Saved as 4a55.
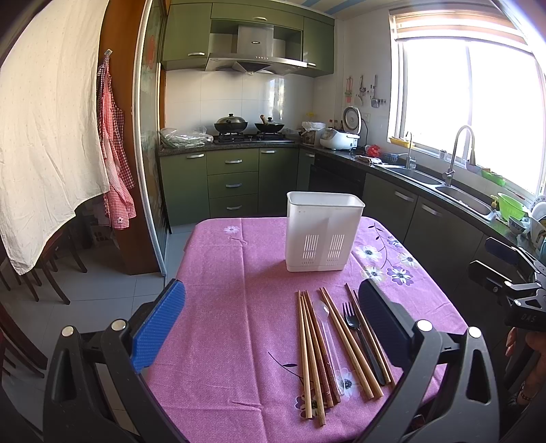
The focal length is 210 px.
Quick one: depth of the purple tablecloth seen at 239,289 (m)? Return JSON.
{"estimate_m": 0.38}
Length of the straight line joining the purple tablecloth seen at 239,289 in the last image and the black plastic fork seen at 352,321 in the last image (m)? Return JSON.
{"estimate_m": 0.22}
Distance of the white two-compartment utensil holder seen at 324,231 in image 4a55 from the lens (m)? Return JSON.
{"estimate_m": 0.39}
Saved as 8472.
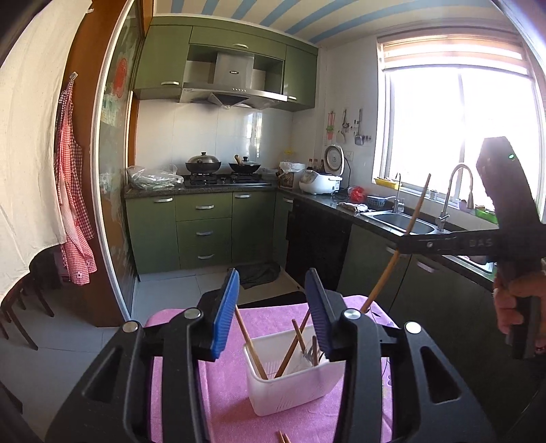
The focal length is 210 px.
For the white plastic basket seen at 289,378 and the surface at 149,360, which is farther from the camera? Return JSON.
{"estimate": "white plastic basket seen at 289,378"}
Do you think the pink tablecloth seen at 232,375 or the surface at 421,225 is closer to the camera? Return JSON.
{"estimate": "pink tablecloth seen at 232,375"}
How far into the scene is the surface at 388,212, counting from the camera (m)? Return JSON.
{"estimate_m": 1.23}
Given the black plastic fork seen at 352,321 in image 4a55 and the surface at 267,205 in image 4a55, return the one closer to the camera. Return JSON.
{"estimate": "black plastic fork seen at 352,321 in image 4a55"}
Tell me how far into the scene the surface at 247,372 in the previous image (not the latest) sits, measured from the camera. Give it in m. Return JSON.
{"estimate_m": 0.24}
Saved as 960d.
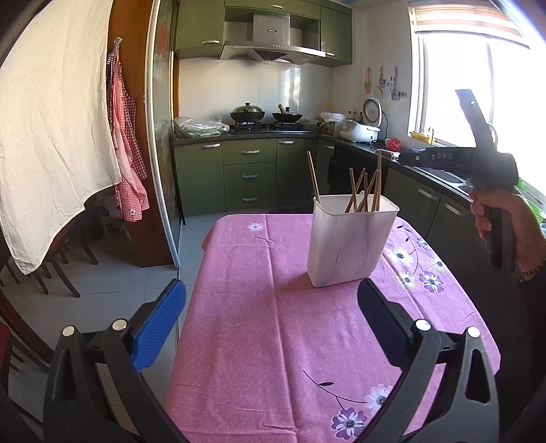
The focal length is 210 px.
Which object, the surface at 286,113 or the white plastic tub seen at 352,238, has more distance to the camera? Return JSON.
{"estimate": "surface at 286,113"}
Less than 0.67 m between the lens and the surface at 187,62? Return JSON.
{"estimate": false}
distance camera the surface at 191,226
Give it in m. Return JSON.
{"estimate_m": 1.84}
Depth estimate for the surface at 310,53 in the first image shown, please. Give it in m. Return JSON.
{"estimate_m": 1.61}
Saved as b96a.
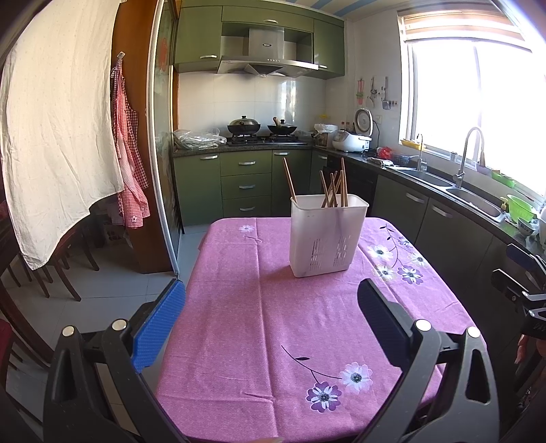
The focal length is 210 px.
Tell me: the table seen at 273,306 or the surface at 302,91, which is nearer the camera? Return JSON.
{"estimate": "table seen at 273,306"}
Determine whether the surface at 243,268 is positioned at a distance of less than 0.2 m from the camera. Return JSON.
{"estimate": false}
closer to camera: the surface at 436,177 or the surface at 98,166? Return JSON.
{"estimate": "surface at 98,166"}
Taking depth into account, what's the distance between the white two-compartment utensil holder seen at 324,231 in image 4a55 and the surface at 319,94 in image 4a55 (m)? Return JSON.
{"estimate_m": 2.38}
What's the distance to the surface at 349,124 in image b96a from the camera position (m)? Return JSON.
{"estimate_m": 1.94}
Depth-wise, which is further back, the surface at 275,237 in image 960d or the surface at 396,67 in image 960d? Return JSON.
{"estimate": "surface at 396,67 in image 960d"}
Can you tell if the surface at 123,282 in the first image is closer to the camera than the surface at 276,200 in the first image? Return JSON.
{"estimate": true}
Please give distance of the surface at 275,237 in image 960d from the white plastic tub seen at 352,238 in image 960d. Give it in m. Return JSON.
{"estimate_m": 0.22}
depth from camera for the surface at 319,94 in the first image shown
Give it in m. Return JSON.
{"estimate_m": 2.12}
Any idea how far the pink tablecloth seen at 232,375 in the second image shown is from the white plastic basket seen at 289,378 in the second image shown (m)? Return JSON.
{"estimate_m": 0.19}
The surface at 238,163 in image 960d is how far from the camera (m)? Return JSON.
{"estimate_m": 1.72}
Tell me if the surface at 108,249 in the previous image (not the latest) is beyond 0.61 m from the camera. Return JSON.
{"estimate": true}
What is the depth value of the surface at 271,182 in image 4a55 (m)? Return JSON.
{"estimate_m": 1.98}
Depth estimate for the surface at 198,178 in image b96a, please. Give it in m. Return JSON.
{"estimate_m": 1.71}
